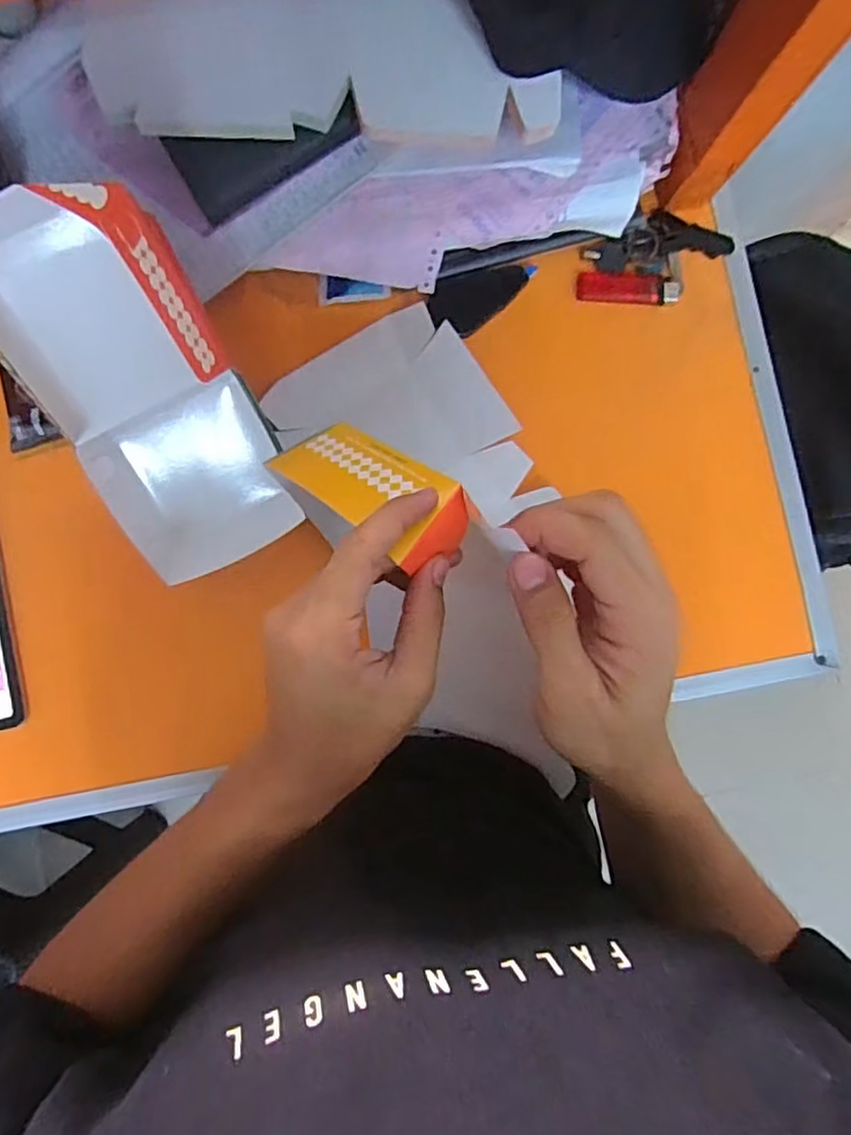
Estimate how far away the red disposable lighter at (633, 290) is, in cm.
53.3
